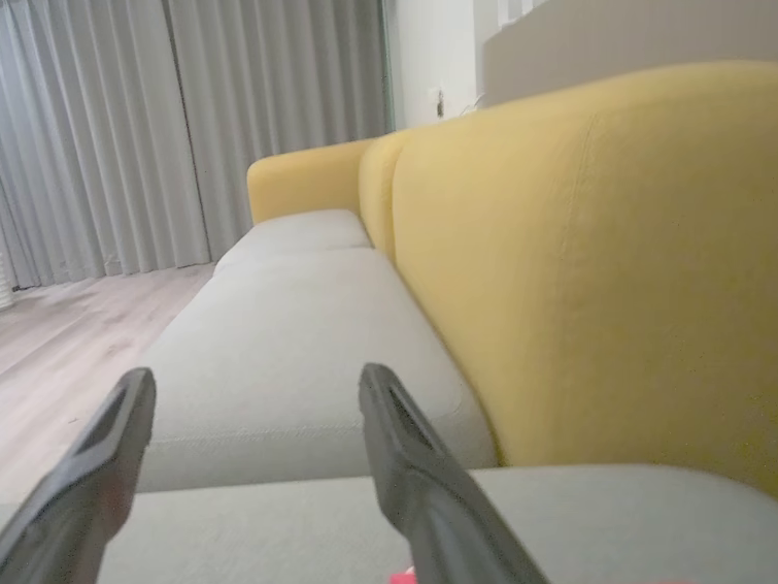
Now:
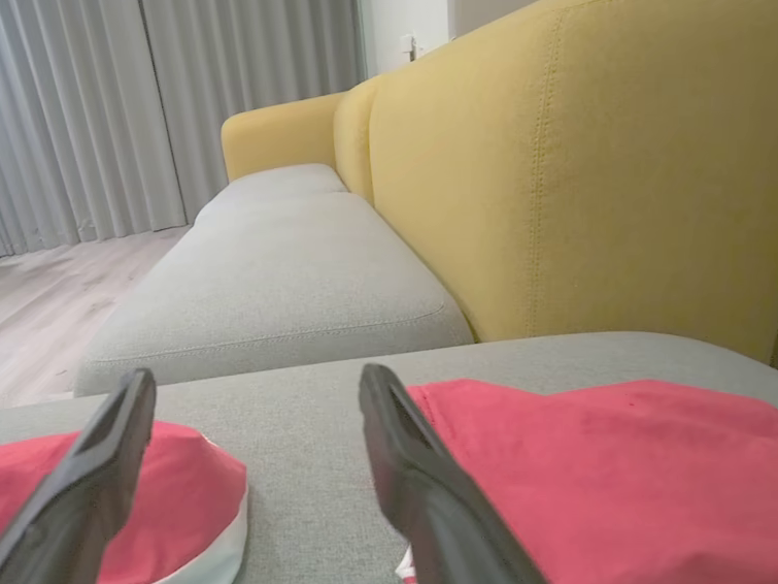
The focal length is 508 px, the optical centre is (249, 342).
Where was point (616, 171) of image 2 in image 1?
[651, 290]
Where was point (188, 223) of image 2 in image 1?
[211, 263]
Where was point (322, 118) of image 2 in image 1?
[346, 165]
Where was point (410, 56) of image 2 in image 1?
[437, 109]
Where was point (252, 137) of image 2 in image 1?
[277, 183]
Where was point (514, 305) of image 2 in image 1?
[537, 418]
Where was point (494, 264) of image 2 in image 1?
[515, 370]
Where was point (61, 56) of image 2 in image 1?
[95, 97]
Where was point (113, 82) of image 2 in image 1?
[144, 122]
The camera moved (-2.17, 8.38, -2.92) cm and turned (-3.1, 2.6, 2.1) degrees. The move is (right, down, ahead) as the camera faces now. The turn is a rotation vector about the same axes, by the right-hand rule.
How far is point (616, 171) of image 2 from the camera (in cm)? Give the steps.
In image 1: (651, 290)
Lens distortion: too large to triangulate
Depth ≈ 49.0 cm
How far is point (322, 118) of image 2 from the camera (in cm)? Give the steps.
In image 1: (346, 165)
Lens distortion: small
Corrected for the turn = (346, 165) rotated by (3.1, -2.6, -2.1) degrees = (317, 132)
Shift in y = 132 − 118 = 14 px
Pixels from centre = 132 − 342 = -210 px
Depth = (focal length × move down − pixels from centre × move ahead) ÷ shift = (508 × 8.38 − (-210) × (-2.92)) ÷ 14 = (4257.04 − 613.2) ÷ 14 = 3643.84 ÷ 14 = 260.3 cm
